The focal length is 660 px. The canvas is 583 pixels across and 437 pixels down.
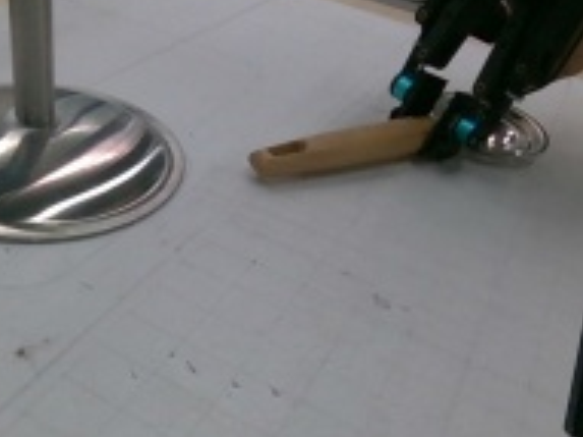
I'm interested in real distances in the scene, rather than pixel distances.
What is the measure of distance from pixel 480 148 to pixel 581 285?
121mm

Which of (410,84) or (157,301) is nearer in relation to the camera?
(157,301)

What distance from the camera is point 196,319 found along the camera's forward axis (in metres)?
0.252

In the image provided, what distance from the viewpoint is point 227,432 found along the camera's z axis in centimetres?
21.1

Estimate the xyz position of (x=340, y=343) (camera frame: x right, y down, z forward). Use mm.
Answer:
(18, 49, 259)

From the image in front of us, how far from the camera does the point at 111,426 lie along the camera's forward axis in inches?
7.95

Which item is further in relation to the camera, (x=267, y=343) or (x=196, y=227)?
(x=196, y=227)

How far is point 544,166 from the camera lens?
437mm

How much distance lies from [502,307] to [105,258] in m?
0.174

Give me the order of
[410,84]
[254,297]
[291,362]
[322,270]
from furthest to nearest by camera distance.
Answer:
[410,84]
[322,270]
[254,297]
[291,362]

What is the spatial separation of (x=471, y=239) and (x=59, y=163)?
207 mm

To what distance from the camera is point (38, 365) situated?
21.5cm

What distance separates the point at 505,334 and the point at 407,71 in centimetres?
18.6

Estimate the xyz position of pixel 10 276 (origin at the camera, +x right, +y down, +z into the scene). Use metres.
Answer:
(-0.110, 0.022, 0.248)

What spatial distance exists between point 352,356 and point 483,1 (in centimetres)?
21.9

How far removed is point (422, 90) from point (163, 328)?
23.8cm

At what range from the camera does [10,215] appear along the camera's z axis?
272 mm

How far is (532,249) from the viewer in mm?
350

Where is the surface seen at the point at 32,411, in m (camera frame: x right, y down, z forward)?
(-0.083, 0.061, 0.199)

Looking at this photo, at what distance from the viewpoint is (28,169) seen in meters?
0.300

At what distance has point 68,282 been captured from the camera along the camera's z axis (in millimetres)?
252

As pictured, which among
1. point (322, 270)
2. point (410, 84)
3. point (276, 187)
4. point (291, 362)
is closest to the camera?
point (291, 362)

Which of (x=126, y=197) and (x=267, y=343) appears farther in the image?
(x=126, y=197)
